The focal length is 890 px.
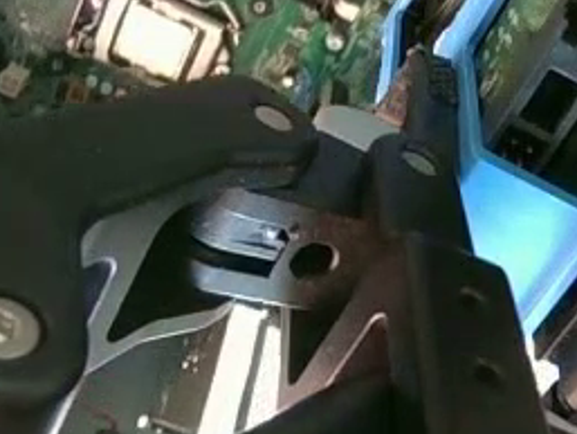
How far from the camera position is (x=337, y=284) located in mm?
111

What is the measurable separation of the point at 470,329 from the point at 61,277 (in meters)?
0.037

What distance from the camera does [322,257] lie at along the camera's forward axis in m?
0.112

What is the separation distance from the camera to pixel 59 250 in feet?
0.263

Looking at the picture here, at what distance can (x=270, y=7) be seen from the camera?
424mm

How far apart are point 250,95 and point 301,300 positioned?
26 millimetres

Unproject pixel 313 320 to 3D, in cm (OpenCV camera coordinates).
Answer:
(0.3, 1.3, 11.2)

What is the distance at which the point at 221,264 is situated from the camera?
10.8cm

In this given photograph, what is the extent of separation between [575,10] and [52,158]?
74 millimetres

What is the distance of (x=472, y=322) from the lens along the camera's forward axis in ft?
0.278

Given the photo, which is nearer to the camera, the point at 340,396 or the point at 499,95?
the point at 340,396

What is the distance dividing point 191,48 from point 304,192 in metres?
0.338

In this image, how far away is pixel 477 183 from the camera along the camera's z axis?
4.98 inches

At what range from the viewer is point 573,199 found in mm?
127

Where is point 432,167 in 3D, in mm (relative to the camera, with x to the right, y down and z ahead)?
(19, -7, 118)

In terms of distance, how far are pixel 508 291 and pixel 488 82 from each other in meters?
0.060

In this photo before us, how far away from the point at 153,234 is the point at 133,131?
11mm

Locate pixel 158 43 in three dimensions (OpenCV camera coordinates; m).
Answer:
(-0.060, -0.082, 0.437)

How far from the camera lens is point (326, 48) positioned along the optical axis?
1.419 feet
